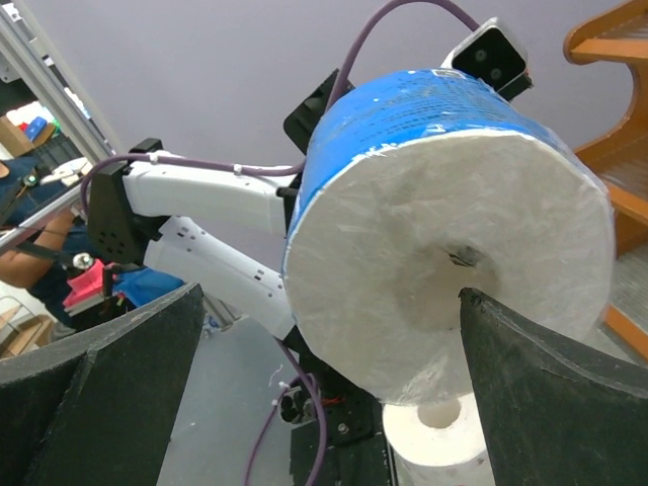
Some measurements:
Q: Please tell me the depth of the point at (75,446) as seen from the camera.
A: 8.3 centimeters
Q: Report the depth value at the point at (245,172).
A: 45.7 centimeters
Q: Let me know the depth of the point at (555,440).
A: 7.8 centimeters
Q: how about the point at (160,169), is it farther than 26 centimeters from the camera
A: yes
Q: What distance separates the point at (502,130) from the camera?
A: 11.7 centimeters
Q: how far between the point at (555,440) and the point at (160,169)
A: 46.2 centimeters
